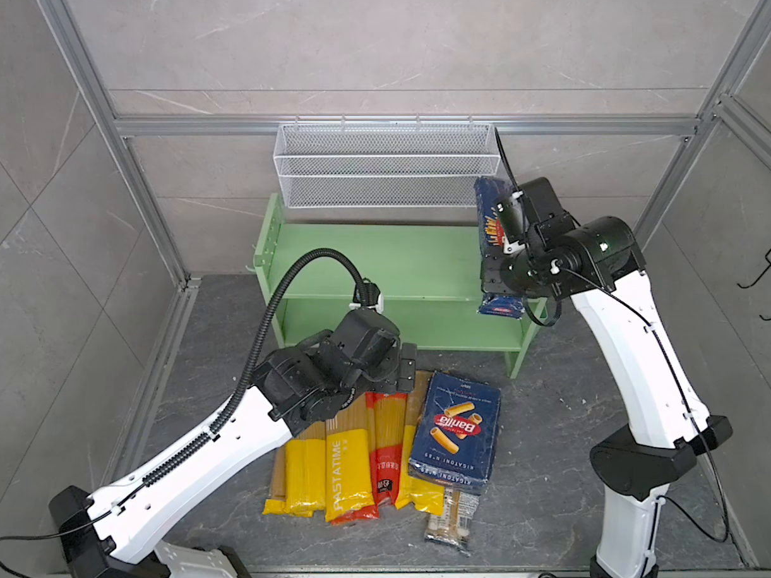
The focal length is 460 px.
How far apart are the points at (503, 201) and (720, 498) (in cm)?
80.7
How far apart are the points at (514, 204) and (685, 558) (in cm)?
71.8
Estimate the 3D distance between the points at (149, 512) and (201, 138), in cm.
80.4
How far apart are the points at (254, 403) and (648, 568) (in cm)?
58.0
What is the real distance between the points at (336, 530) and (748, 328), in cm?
84.8
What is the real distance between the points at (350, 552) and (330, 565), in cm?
3.9
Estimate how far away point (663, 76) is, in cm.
87.8
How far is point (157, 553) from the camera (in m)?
0.493
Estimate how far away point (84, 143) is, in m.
0.868
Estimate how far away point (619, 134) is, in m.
0.968
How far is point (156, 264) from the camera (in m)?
1.186
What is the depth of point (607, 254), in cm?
46.2
